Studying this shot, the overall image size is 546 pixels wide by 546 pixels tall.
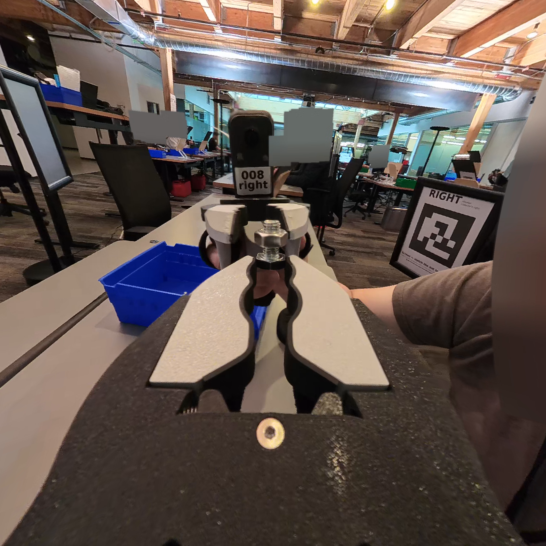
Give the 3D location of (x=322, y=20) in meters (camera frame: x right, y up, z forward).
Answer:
(0.939, 4.824, 4.383)

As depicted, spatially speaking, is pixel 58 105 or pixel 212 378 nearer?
pixel 212 378

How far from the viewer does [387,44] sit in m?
4.602

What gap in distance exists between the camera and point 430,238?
2.318 ft

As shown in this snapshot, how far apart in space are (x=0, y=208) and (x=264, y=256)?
12.416ft

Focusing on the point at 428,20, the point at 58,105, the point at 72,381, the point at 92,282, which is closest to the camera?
the point at 72,381

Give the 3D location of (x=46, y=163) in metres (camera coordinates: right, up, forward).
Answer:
(-0.710, 0.342, 0.719)

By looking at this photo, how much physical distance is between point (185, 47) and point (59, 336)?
21.141ft

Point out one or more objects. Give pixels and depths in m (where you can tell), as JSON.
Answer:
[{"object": "grey table", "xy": [44, 325], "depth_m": 0.431}, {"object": "silver hex nut", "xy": [270, 237], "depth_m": 0.124}, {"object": "blue plastic bin", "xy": [148, 283]}]

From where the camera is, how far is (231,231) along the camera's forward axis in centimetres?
13.2

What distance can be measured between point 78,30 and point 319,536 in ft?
27.139

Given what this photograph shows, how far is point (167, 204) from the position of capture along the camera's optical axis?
5.186 feet

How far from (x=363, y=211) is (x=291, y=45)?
3588mm

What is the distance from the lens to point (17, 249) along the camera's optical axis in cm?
207.2

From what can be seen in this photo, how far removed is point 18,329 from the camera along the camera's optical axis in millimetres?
416

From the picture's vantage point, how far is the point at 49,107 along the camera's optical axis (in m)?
1.720

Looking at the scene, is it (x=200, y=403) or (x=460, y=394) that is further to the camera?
(x=460, y=394)

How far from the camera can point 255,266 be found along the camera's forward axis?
0.120 m
